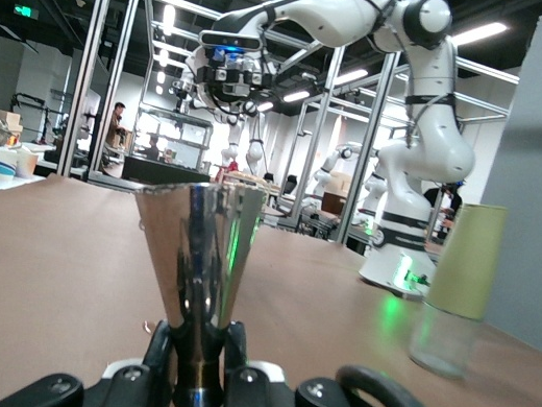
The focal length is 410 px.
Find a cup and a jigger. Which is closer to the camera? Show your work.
Cup: pixel (445, 331), depth ≈ 53.4 cm
Jigger: pixel (199, 226), depth ≈ 12.5 cm
Depths: 12.5 < 53.4
Closer to the camera: jigger
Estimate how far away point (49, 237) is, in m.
0.705
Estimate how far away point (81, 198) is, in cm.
118.1
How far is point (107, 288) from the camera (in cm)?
53.8
